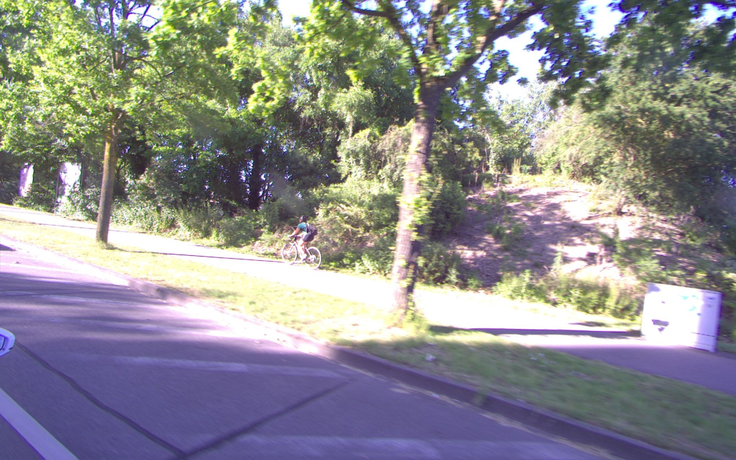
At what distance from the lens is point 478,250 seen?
46.3 ft

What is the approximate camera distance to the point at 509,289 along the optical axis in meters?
10.7

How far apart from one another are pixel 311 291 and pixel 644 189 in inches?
478

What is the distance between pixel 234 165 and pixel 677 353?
2217 cm

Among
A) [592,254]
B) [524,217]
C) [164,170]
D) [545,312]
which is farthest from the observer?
[164,170]

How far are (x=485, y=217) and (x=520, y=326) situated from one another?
8930mm

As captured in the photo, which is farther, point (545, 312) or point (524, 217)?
point (524, 217)

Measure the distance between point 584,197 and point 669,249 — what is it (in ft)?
16.2

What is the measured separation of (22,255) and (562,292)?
1404cm

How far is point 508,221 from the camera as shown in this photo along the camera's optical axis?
15.3 m

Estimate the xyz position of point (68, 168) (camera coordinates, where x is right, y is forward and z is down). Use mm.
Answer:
(-22020, 27692, -5023)

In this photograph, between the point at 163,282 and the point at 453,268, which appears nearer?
the point at 163,282

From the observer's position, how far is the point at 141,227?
19.5 metres

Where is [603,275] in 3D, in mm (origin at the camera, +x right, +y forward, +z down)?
(7393, 11980, 1058)

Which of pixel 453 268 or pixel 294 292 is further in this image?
pixel 453 268

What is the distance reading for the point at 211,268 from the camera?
34.0ft

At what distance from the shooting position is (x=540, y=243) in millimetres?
13953

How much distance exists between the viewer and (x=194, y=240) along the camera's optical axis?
16.8m

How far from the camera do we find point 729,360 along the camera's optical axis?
678 cm

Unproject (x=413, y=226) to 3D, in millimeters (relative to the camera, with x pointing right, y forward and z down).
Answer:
(680, 5879, -209)

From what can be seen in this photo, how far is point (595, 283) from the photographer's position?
10503 millimetres

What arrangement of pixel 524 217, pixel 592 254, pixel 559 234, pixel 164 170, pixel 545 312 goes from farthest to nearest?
pixel 164 170 > pixel 524 217 > pixel 559 234 > pixel 592 254 > pixel 545 312

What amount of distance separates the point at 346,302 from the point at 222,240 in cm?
1089
